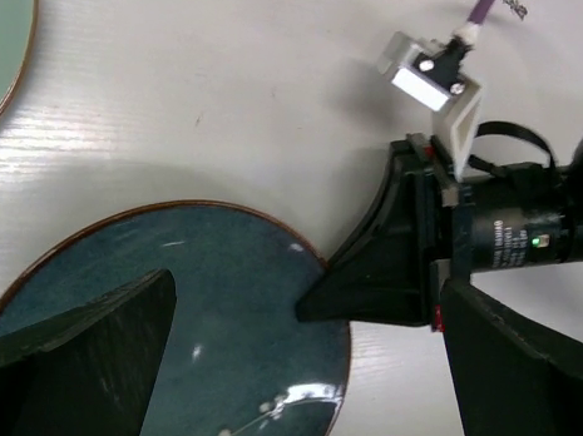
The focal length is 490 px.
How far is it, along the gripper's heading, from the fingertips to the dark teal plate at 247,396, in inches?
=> 1.3
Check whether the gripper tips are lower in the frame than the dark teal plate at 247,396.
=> no
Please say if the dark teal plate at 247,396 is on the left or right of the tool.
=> left
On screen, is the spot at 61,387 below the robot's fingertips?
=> yes
